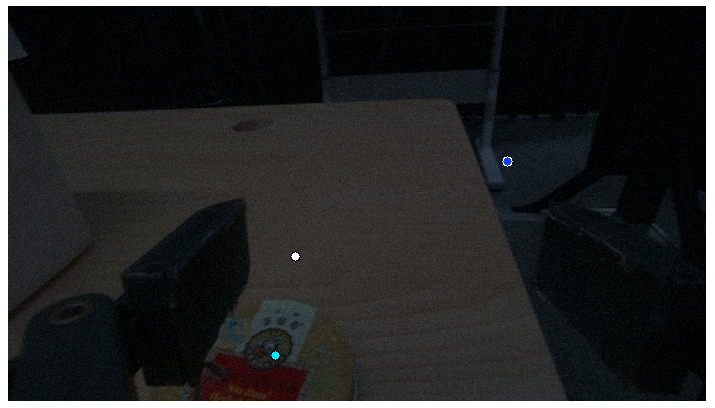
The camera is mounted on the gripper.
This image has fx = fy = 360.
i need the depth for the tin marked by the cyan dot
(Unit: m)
0.129 meters.
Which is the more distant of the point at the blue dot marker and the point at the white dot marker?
The point at the blue dot marker.
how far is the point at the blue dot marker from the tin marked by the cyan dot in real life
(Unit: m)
1.759 meters.
